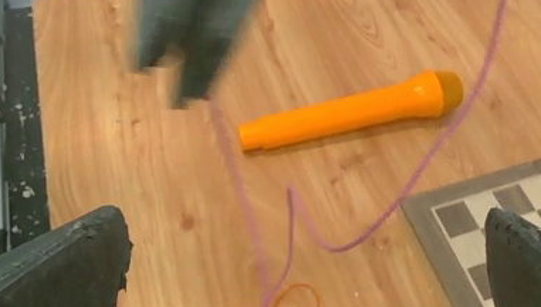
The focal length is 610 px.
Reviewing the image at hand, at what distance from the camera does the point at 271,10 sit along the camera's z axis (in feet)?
2.41

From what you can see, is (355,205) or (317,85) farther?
(317,85)

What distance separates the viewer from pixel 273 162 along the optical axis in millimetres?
598

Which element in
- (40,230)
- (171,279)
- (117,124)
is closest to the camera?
(171,279)

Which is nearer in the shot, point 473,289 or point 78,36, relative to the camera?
point 473,289

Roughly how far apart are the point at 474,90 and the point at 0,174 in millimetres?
488

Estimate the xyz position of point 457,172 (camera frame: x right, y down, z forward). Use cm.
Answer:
(18.7, 1.9, 59.0)

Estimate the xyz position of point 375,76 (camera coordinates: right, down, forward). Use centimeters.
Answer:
(11.8, -8.6, 67.0)

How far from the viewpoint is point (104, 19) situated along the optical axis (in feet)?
2.36

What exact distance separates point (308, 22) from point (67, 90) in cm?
28.0

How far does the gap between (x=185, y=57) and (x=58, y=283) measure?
0.05 m

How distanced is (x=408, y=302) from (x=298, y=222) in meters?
0.12

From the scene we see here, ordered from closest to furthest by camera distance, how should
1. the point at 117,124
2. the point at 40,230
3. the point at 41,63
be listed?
the point at 40,230 → the point at 117,124 → the point at 41,63

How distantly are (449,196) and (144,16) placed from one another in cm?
49.8

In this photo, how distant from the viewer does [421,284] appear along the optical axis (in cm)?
51.8

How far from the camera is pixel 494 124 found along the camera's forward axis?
2.062ft

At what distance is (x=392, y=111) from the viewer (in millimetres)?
603

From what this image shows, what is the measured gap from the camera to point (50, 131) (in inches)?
24.33

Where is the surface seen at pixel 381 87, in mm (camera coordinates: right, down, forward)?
(122, -72, 659)

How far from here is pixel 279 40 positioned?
0.70 meters

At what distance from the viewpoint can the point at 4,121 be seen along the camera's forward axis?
634mm

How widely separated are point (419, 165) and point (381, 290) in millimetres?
142

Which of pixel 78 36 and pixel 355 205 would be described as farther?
pixel 78 36
